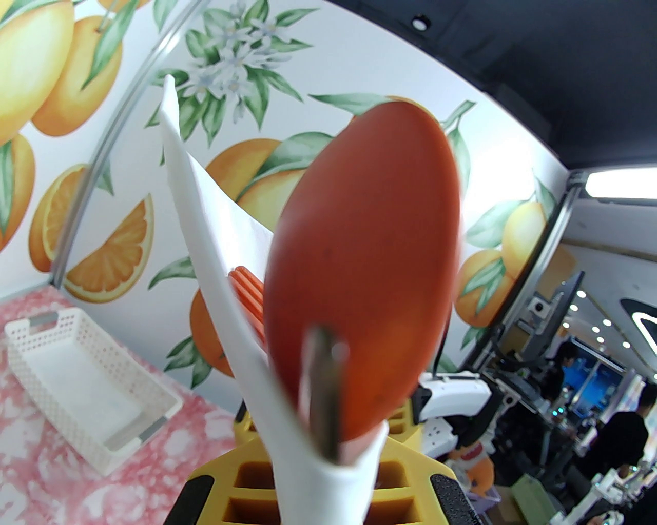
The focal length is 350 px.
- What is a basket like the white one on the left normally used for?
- Holding or storing small items
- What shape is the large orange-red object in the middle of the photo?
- Oval
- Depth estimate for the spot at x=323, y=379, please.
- Looks like 2.5 in.
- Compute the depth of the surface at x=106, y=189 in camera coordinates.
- Looks like 26.9 in.
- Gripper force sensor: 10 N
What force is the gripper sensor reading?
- The gripper force sensor reads 10 N.
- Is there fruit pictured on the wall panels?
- Yes, the wall panels show pictures of citrus fruit.
